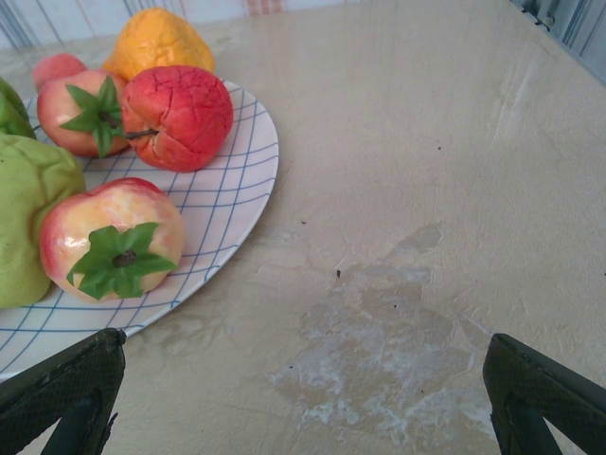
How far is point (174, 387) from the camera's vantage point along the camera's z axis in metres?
0.158

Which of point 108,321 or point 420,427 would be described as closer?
point 420,427

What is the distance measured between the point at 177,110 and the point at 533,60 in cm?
27.6

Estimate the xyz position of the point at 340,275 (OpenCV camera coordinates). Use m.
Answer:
(0.020, 0.025, 0.185)

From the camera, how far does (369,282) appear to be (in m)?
0.181

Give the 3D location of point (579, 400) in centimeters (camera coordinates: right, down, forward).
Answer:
(4.8, 3.0, 6.4)

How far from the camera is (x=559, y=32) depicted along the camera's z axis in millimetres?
386

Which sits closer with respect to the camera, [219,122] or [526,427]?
[526,427]

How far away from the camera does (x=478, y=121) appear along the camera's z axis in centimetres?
25.1

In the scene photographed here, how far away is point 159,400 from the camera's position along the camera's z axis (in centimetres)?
15.5

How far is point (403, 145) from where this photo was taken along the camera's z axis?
0.242 metres

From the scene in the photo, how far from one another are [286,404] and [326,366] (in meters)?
0.022

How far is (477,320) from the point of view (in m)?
0.164

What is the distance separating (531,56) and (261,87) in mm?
218

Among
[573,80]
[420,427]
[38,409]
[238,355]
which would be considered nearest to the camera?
[38,409]

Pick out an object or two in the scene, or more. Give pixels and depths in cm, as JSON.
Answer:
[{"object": "pale red apple", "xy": [112, 237], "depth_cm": 14.6}]

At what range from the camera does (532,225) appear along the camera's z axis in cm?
19.4

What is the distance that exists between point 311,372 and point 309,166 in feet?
0.421
